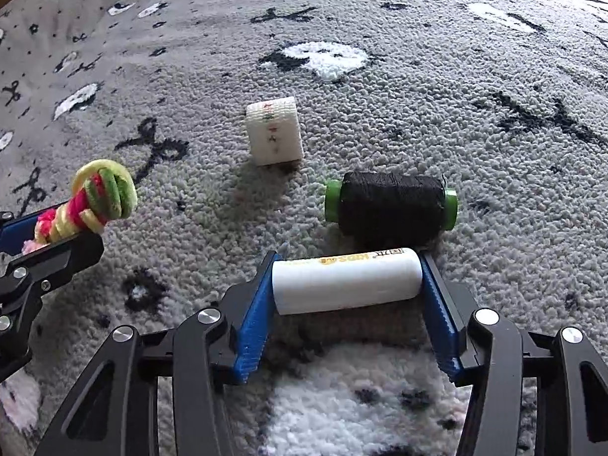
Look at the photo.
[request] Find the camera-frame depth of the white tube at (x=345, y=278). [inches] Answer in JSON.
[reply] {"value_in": 4.0}
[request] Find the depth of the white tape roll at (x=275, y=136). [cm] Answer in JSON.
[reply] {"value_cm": 14.5}
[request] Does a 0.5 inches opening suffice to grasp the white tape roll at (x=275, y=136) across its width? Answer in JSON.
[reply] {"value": false}
